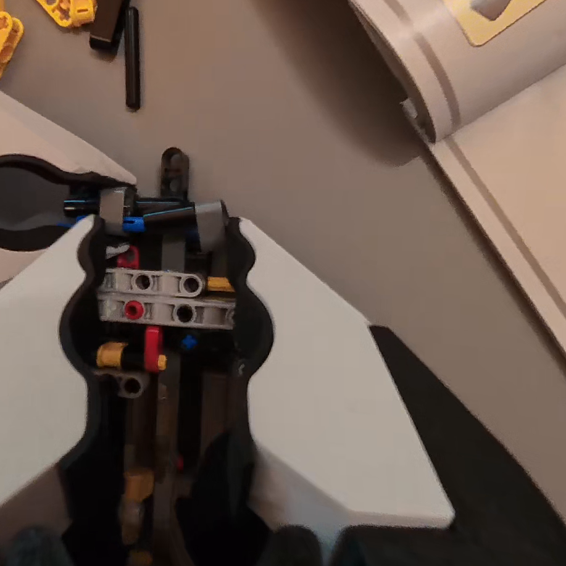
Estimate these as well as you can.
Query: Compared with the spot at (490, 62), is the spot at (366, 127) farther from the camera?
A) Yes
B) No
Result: A) Yes
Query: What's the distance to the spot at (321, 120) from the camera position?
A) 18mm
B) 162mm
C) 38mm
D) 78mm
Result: B) 162mm
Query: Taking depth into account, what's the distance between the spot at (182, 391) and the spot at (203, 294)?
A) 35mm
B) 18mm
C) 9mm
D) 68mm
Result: A) 35mm
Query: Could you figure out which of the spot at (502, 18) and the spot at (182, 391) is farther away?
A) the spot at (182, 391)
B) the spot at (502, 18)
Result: A) the spot at (182, 391)
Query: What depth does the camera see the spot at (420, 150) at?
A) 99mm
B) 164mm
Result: B) 164mm
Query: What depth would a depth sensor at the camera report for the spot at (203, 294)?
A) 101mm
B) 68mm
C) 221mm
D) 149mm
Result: D) 149mm
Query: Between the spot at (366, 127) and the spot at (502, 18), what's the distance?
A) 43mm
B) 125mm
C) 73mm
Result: A) 43mm
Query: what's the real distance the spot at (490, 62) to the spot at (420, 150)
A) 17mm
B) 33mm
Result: B) 33mm
